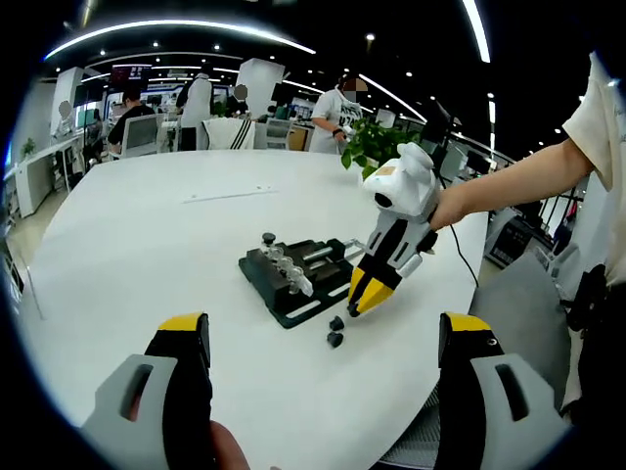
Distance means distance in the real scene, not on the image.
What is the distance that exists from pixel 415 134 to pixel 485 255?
8.958 ft

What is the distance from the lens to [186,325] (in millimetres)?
79

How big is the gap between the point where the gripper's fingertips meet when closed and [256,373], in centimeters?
12.4

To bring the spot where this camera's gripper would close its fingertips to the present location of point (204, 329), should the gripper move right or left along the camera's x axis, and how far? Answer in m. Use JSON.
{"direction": "left", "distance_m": 0.066}

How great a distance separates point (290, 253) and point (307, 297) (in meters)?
0.067

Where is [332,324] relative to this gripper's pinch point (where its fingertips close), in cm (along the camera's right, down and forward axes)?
(1.1, 6.1, 12.4)

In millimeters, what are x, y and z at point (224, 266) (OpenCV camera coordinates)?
(-147, 59, 291)

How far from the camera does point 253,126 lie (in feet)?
3.430

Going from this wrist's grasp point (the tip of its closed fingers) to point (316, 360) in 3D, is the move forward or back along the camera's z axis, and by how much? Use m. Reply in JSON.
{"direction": "forward", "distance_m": 0.081}

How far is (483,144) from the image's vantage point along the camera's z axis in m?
4.156

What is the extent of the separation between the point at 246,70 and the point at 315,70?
68.99 inches

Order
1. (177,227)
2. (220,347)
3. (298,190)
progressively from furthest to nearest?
(298,190), (177,227), (220,347)

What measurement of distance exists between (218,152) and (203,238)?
29.96 inches

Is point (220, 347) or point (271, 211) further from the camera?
point (271, 211)

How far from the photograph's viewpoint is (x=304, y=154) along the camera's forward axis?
1.243 metres

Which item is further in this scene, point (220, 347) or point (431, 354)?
point (431, 354)

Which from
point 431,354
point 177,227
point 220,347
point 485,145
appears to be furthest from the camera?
point 485,145

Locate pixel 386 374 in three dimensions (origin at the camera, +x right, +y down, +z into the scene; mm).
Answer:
(78, 171, 190)

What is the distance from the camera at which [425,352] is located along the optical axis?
0.221 m

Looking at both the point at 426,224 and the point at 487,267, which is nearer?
the point at 426,224

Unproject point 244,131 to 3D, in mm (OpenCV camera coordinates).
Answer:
(-424, -537, 1009)

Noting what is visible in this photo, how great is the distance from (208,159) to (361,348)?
0.900 meters

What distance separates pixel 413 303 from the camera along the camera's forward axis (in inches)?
12.12

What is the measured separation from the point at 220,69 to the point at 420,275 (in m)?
6.314

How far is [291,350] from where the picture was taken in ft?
0.666

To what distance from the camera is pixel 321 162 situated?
3.694 ft

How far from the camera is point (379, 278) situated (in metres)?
0.233
